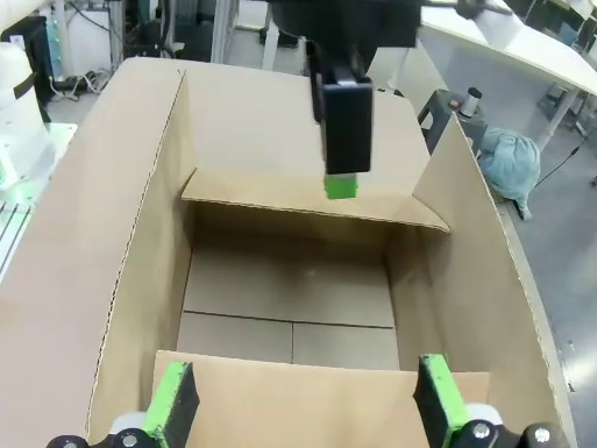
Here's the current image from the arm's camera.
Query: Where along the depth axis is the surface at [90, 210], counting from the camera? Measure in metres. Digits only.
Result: 0.50
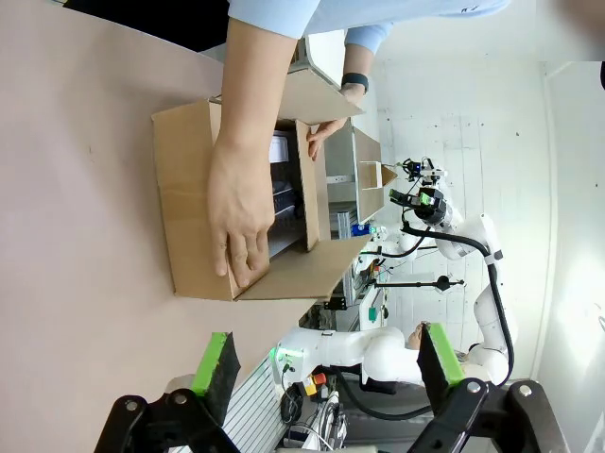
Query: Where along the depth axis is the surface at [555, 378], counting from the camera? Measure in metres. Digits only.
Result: 2.65
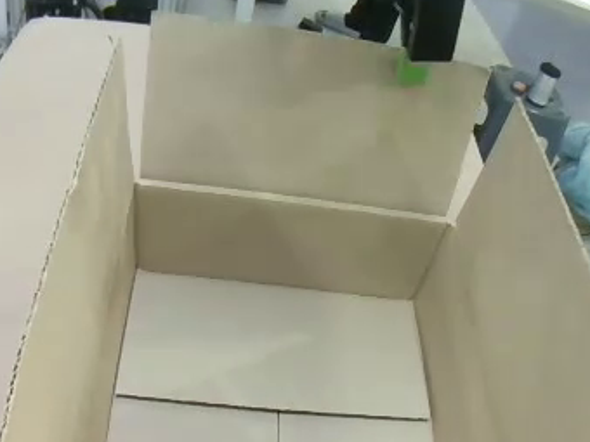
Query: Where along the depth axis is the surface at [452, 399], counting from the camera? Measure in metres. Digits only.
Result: 0.44
